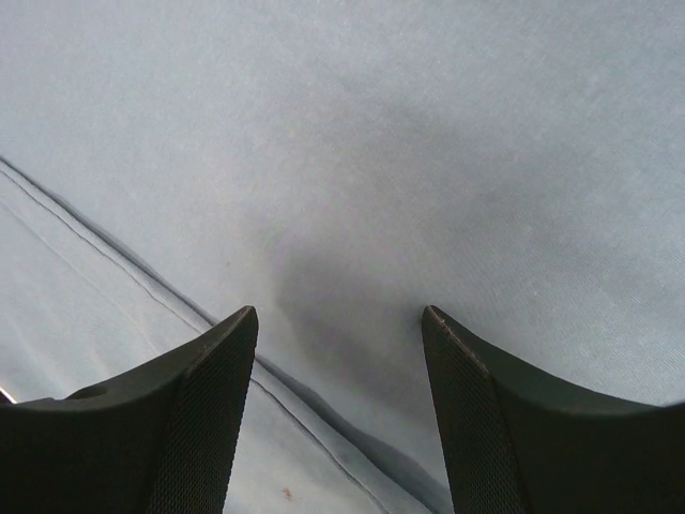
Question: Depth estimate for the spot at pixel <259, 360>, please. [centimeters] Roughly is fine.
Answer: 18

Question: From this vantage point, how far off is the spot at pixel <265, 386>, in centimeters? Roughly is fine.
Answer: 18

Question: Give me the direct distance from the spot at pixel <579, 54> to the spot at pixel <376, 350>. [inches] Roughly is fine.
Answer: 5

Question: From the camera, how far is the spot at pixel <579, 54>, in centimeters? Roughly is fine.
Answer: 12

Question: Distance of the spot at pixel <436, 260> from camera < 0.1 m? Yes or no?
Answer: no

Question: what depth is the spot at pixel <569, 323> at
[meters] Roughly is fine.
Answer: 0.13

